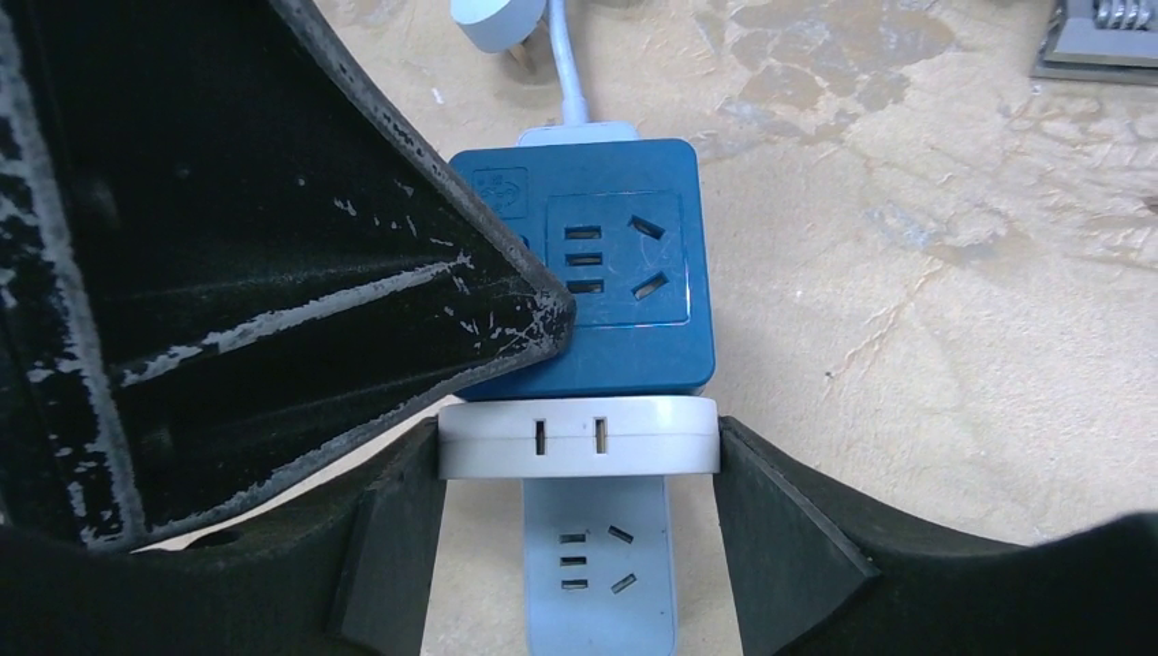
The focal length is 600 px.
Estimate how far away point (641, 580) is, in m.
0.152
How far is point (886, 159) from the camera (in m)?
0.216
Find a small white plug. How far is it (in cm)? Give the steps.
Location: (492, 26)
Endpoints: (459, 26), (535, 26)
Size in the image = 535 - 459 = 76 px
Real size ≈ 2.9 cm
Distance = focal length · real size / size in the image = 600 · 2.9 / 76 = 22.9 cm
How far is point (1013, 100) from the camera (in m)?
0.213
